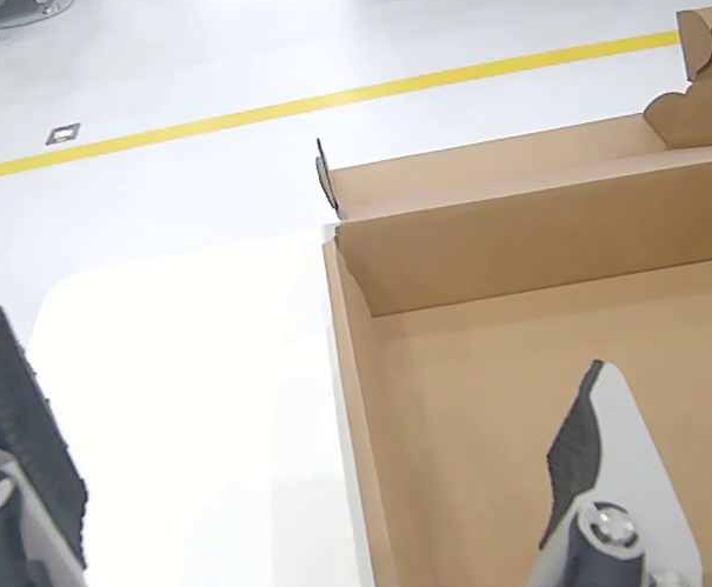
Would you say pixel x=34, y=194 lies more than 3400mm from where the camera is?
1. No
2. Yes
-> 1
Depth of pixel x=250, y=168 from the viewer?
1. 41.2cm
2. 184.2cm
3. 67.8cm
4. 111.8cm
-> 2
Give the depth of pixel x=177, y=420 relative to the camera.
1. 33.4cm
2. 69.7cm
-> 1
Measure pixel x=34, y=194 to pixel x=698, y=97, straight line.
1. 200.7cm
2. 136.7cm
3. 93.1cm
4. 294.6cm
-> 1
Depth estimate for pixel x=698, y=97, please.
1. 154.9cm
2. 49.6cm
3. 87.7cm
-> 2
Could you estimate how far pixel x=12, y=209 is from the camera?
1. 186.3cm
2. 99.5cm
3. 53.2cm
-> 1
